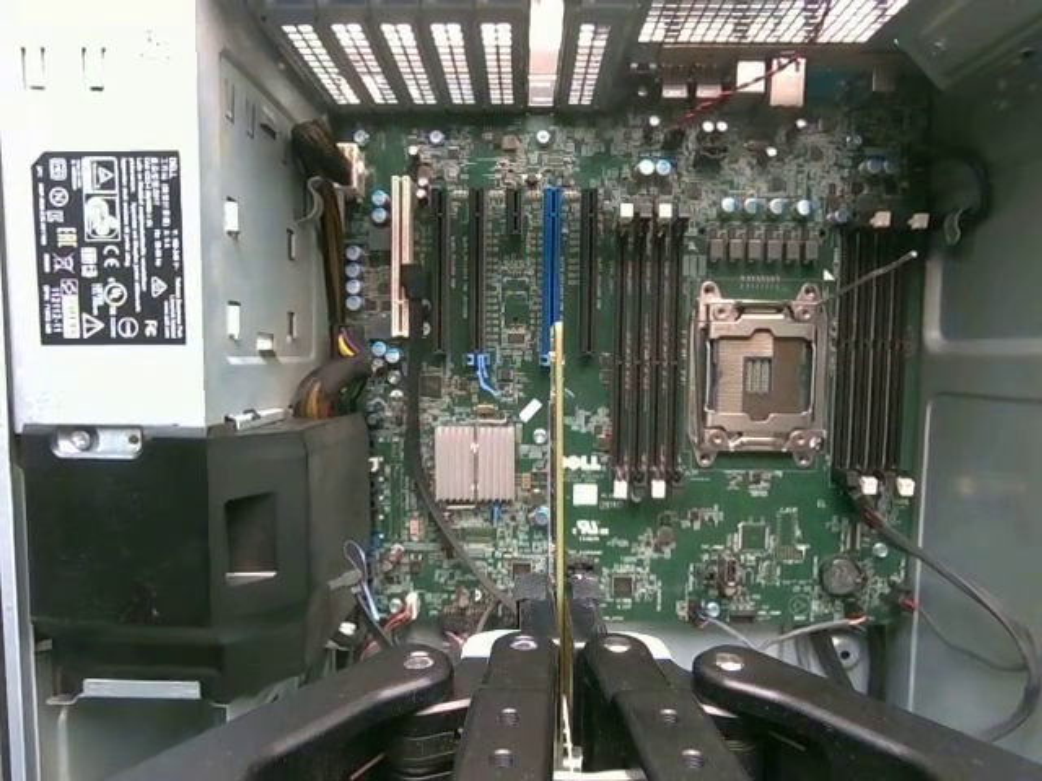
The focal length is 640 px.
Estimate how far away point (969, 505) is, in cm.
32.1
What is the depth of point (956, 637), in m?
0.33
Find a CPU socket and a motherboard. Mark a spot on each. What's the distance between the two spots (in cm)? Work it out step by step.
CPU socket: at (757, 350), depth ≈ 35.7 cm
Motherboard: at (696, 248), depth ≈ 35.6 cm
Gap in the image plane ≈ 6.7 cm
Depth gap = 35.7 - 35.6 = 0.1 cm
Distance = √(gap in the image plane² + depth gap²) = √(6.7² + 0.1²) = 6.7 cm
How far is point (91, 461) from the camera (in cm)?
21.8
